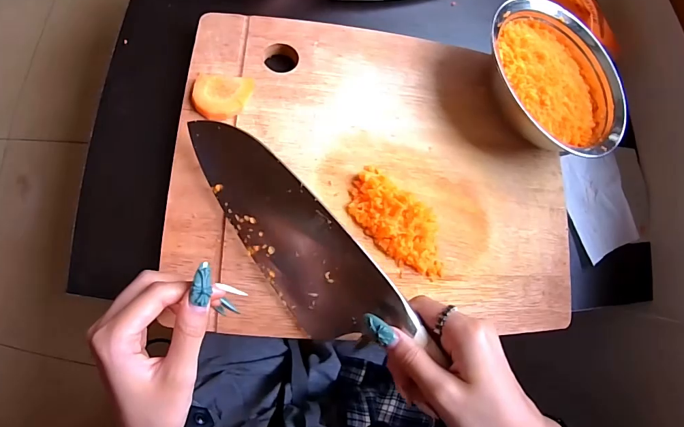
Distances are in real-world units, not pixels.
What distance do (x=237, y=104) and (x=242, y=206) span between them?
8.4 cm

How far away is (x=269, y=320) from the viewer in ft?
0.919

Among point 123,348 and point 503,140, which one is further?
point 503,140

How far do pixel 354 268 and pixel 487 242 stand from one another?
0.134 metres

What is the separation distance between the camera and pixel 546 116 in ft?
1.076

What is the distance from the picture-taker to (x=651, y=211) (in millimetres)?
406

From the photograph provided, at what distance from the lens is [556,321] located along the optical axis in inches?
13.02

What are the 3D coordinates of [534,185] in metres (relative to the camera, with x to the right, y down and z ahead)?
(0.179, -0.023, 0.358)

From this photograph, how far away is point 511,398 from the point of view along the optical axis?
0.216 metres

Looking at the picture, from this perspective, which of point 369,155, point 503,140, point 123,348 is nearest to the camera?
point 123,348

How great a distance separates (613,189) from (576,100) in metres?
0.119

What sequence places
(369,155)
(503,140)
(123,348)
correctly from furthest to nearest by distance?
(503,140)
(369,155)
(123,348)

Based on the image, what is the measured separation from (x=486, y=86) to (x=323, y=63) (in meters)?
0.156

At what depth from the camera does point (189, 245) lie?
0.279 m

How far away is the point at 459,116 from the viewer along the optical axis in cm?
34.8

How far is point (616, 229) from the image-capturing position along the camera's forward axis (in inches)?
14.98

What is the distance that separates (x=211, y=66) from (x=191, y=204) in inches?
4.57

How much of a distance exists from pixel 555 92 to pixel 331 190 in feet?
0.728

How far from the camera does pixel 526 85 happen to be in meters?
0.328

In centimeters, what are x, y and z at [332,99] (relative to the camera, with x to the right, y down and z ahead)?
(-0.6, -9.1, 32.7)

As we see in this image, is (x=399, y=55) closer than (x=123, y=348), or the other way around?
(x=123, y=348)

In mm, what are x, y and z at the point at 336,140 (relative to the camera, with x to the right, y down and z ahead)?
(-4, -56, 317)
